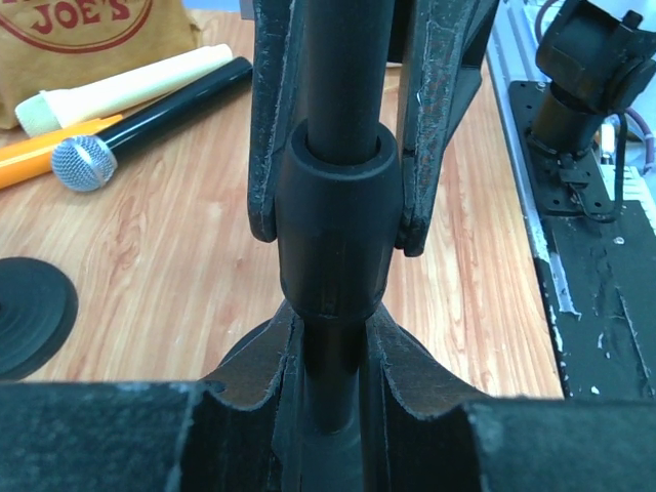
Which of pixel (187, 131) and pixel (469, 347) is at the greater distance from the camera?
[A] pixel (187, 131) [B] pixel (469, 347)
A
What's the camera depth reading for pixel (179, 154)?
[A] 46.2cm [B] 21.0cm
A
Depth comparison between pixel (595, 51) and pixel (237, 189): which is farther?
[A] pixel (595, 51) [B] pixel (237, 189)
B
